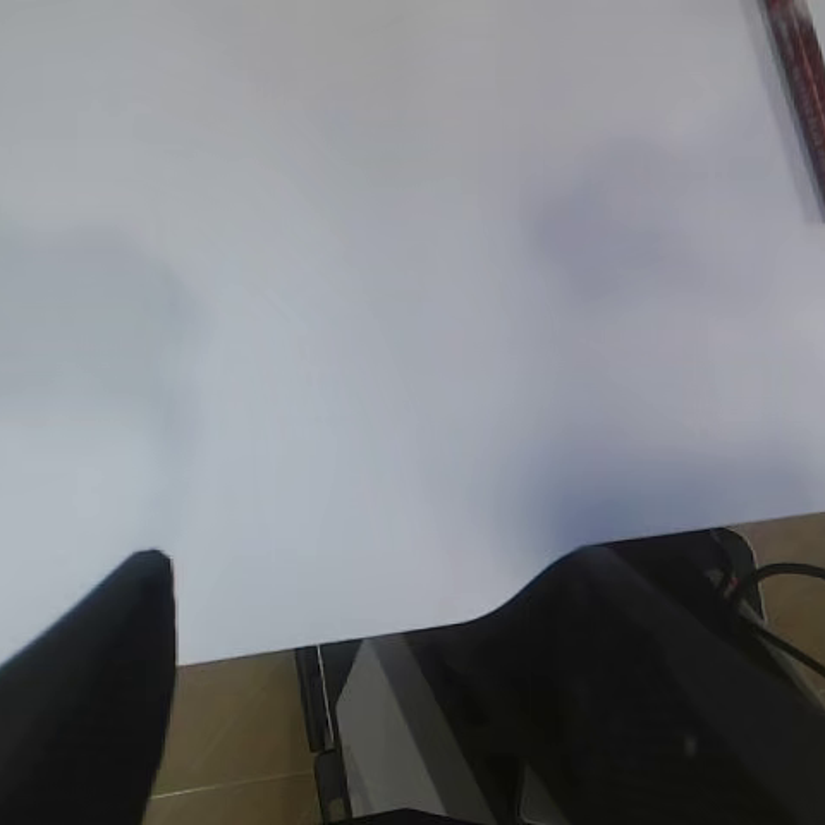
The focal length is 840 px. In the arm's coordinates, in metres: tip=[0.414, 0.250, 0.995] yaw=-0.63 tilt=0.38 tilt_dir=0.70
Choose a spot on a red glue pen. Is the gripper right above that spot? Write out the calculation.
Red glue pen: at (817, 103)
Going straight down, the gripper lands at: (305, 462)
Offset right in the image: about 0.214 m
Offset up in the image: about 0.153 m
Image right, in the arm's axes = (cos(yaw), sin(yaw)) = (cos(-0.63), sin(-0.63)) = (0.808, -0.589)
Image up, in the arm's axes = (-sin(yaw), cos(yaw)) = (0.589, 0.808)
Move = offset right * image right + offset up * image up = 0.214 * (0.808, -0.589) + 0.153 * (0.589, 0.808) = (0.263, -0.002) m
Target = tip + move = (0.414, 0.250) + (0.263, -0.002) = (0.677, 0.248) m
Distance to move = sqrt(0.263^2 + (-0.002)^2) = 0.263 m
Lined up (within 0.02 m)? 0.263 >= 0.02, so no
